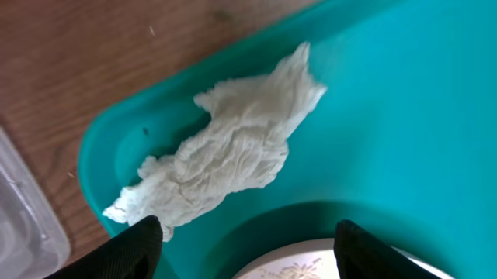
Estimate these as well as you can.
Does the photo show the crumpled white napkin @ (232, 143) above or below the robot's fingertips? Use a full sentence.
The crumpled white napkin @ (232, 143) appears above the robot's fingertips in the photo.

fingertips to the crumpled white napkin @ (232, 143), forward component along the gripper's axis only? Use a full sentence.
Counting only the direction the gripper points, the crumpled white napkin is ahead of the jaw tips by 5.0 centimeters.

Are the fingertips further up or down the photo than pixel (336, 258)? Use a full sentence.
The fingertips are further up in the photo.

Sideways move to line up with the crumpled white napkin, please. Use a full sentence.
Taken left-right from the claw, the crumpled white napkin is located 0.8 centimeters to the left.

